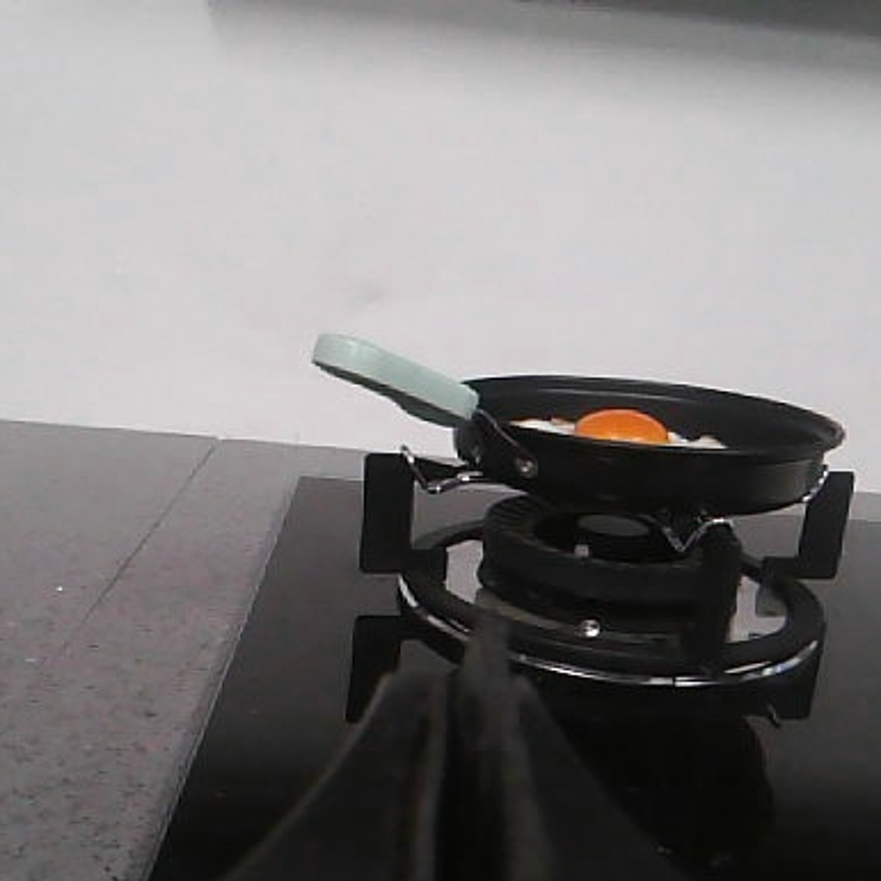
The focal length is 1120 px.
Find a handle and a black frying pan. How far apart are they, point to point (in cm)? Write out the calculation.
Handle: at (426, 394), depth ≈ 37.6 cm
Black frying pan: at (767, 467), depth ≈ 40.1 cm
Gap across the image ≈ 12.3 cm
Depth gap = 40.1 - 37.6 = 2.5 cm
Total distance = √(gap across the image² + depth gap²) = √(12.3² + 2.5²) = 12.6 cm
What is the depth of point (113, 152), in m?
0.677
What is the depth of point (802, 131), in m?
0.696
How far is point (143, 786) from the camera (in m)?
0.322
